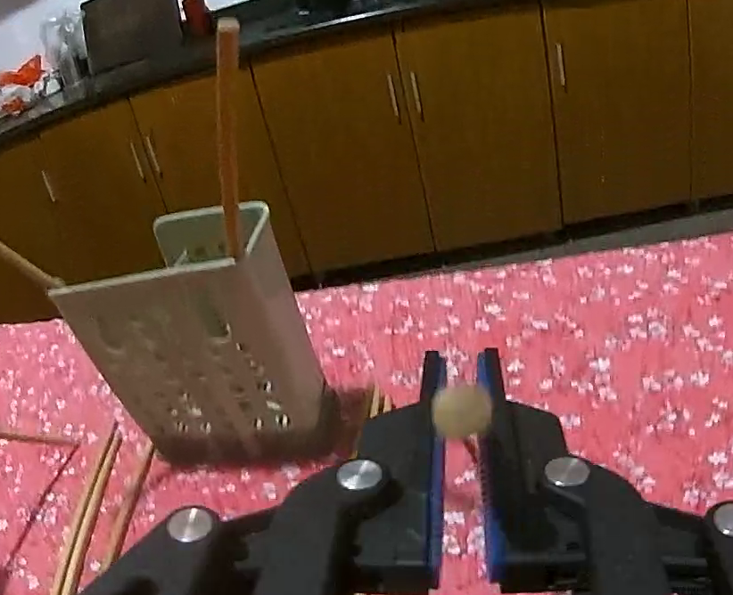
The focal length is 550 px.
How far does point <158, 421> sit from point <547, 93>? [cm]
It comes to 128 centimetres.
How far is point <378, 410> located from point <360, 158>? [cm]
Roughly 118 centimetres in a straight line.
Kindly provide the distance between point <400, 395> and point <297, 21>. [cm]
The distance is about 133 centimetres.
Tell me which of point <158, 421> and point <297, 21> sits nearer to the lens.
Point <158, 421>, I think.
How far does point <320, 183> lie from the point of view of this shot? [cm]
149 centimetres or so.
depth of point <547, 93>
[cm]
It's about 129 centimetres away.
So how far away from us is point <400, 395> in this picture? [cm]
I'd say 35 centimetres.
